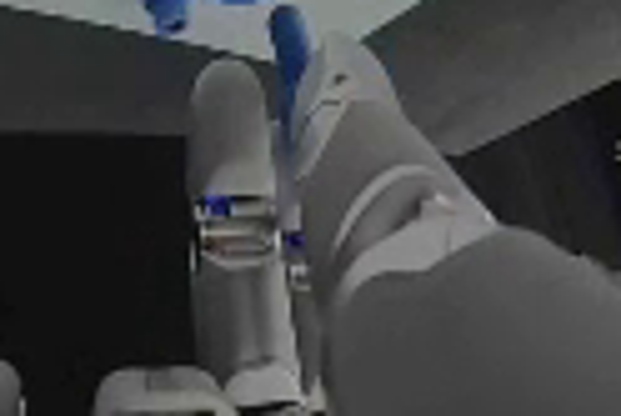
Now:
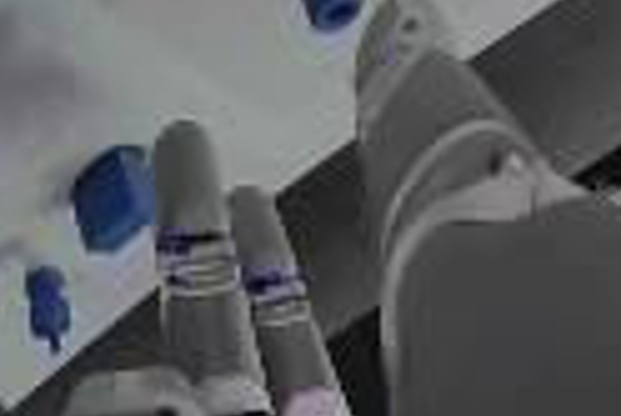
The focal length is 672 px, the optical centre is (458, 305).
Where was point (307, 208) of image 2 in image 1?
out of view
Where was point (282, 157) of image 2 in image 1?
out of view
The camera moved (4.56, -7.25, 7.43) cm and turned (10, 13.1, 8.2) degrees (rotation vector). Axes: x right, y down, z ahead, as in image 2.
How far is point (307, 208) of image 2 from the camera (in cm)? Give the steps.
Same point in image 1: out of view, so can't triangulate
Depth ≈ 34.4 cm
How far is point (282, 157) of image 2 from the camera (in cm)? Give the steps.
Same point in image 1: out of view, so can't triangulate
Depth ≈ 26.0 cm
